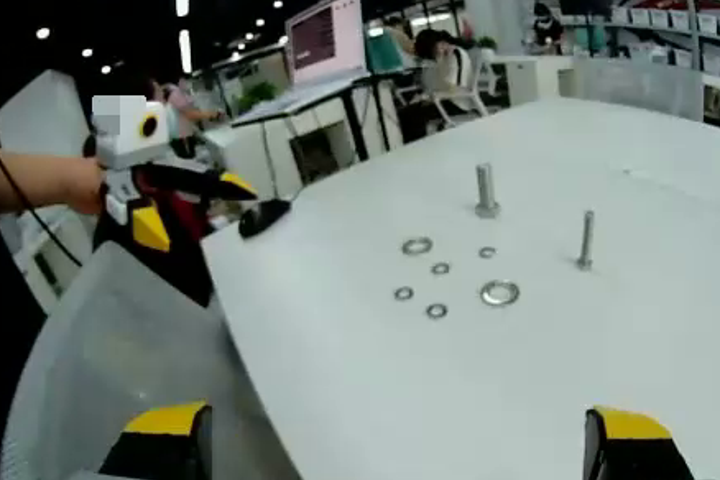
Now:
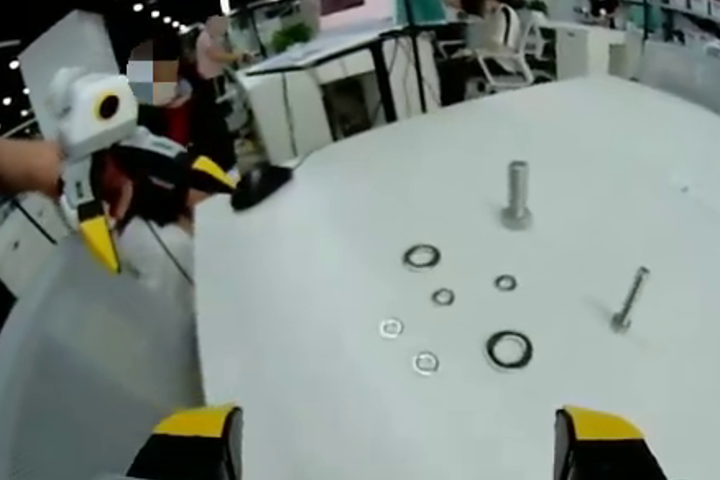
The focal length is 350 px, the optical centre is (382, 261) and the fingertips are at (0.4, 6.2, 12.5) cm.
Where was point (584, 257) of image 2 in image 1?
[549, 227]
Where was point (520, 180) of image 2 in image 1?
[486, 177]
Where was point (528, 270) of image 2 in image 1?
[504, 243]
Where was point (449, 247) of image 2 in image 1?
[438, 236]
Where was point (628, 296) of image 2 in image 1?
[584, 237]
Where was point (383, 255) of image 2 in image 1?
[383, 251]
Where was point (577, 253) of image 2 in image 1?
[543, 225]
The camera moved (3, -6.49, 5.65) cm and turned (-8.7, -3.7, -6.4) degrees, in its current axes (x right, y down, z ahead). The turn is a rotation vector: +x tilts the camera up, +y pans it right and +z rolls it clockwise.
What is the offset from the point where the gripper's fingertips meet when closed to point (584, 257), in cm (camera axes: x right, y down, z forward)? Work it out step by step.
Same point in image 1: (549, 227)
Lens distortion: large, but it mostly cancels out here
Corrected for the turn = (549, 227) rotated by (8.7, 3.7, 6.4) degrees = (588, 192)
Parallax in y = 192 - 257 = -65 px
Pixels from centre = 192 - 261 = -69 px
Depth = (focal length * move down - pixels from centre * move ahead) / parallax = (350 * (-6.49) - (-69) * 5.65) / (-65) = (-2271.5 - (-389.85)) / (-65) = -1881.65 / (-65) = 28.9 cm
Right of the camera ~ 18.9 cm
Down from the camera ~ -0.4 cm
Offset = (right, down, depth) - fingertips = (18.9, -0.4, 28.9) - (0.4, 6.2, 12.5) = (18.5, -6.6, 16.4) cm
Would closing now pinch that exact spot? no
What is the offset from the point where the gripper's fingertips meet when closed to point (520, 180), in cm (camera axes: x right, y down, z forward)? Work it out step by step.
Same point in image 1: (486, 177)
Lens distortion: small
Corrected for the turn = (486, 177) rotated by (8.7, 3.7, 6.4) degrees = (529, 130)
Parallax in y = 130 - 180 = -50 px
Pixels from centre = 130 - 261 = -131 px
Depth = (focal length * move down - pixels from centre * move ahead) / parallax = (350 * (-6.49) - (-131) * 5.65) / (-50) = (-2271.5 - (-740.15)) / (-50) = -1531.35 / (-50) = 30.6 cm
Right of the camera ~ 13.0 cm
Down from the camera ~ -7.7 cm
Offset = (right, down, depth) - fingertips = (13.0, -7.7, 30.6) - (0.4, 6.2, 12.5) = (12.6, -13.9, 18.1) cm
Would closing now pinch that exact spot? no
